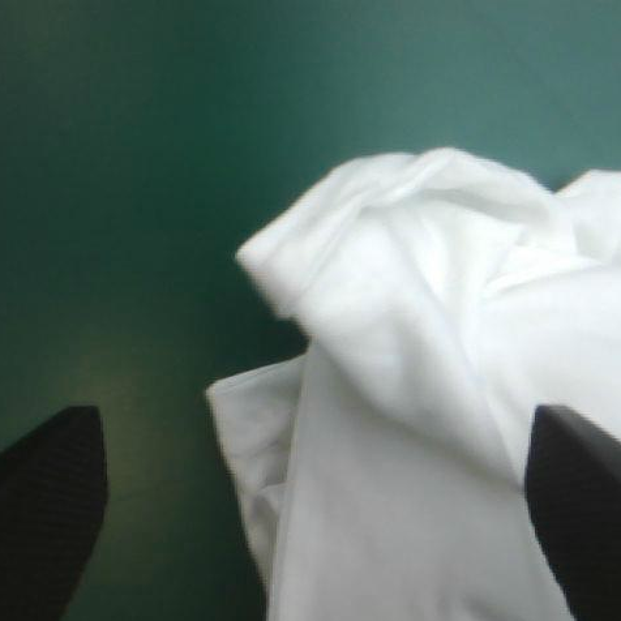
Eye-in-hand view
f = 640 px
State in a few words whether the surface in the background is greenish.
Yes, it's greenish.
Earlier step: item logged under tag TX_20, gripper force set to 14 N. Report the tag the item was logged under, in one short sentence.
The item was logged under tag TX_20.
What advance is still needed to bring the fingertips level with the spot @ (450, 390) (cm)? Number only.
3.0
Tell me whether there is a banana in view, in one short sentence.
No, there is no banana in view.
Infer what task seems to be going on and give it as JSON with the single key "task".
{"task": "handling or folding a piece of fabric"}
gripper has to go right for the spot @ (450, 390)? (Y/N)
Y
